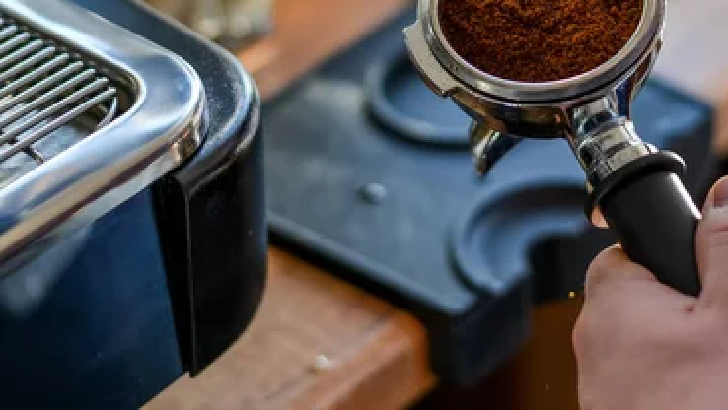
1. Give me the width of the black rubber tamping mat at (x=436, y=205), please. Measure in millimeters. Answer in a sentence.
Measured across, the black rubber tamping mat at (x=436, y=205) comes to 160 mm.
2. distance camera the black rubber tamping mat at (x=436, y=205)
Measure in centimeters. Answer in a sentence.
Relative to the camera, the black rubber tamping mat at (x=436, y=205) sits at a depth of 77.6 cm.
